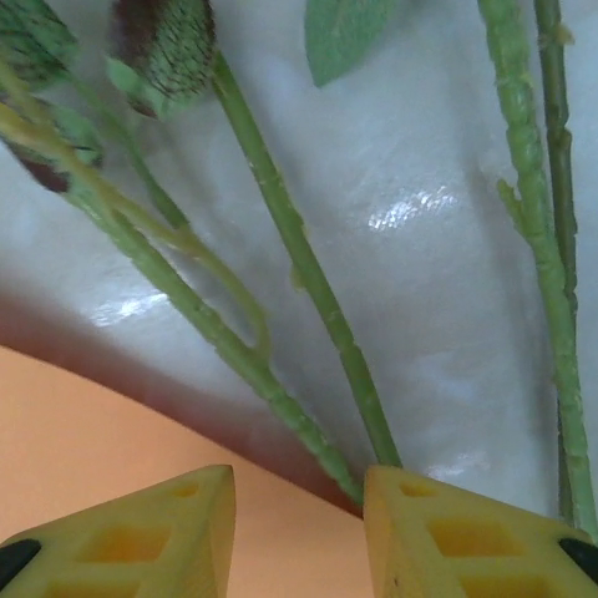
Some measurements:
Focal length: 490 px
Imagine wiping the image blank with a sideways stroke beginning at the right border. Does the paper seen at column 23, row 436 vanish ahead of the centre point? Answer: no
Sorting the image centre and the paper seen at column 23, row 436 by x descending, which comes first, the object or the centre? Answer: the centre
